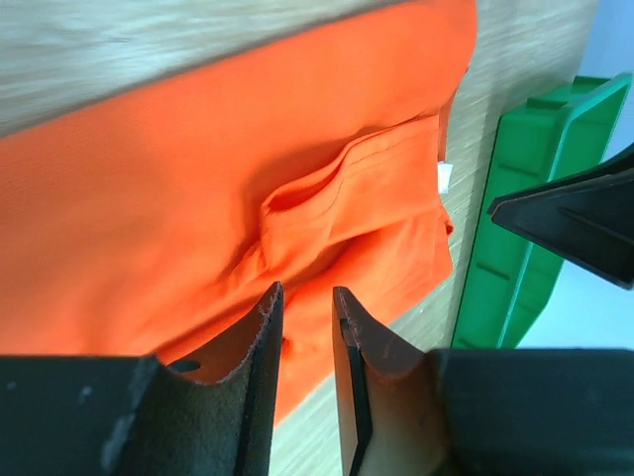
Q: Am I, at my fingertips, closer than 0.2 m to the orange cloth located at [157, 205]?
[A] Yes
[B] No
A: A
